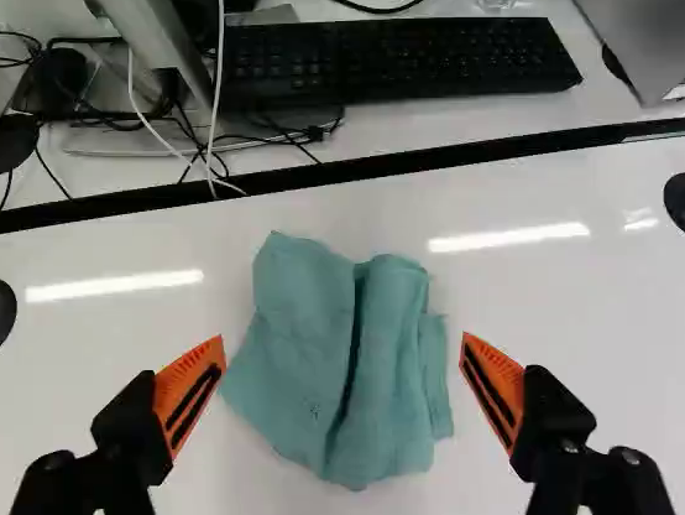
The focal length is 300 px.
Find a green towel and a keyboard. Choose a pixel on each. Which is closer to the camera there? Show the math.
Green towel: pixel (350, 360), depth ~ 27.2 cm
Keyboard: pixel (391, 57), depth ~ 35.2 cm
Compare the depths: 27.2 < 35.2
Closer to the camera: green towel
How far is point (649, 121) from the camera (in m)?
0.366
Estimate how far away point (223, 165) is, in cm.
33.2
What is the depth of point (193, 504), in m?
0.261
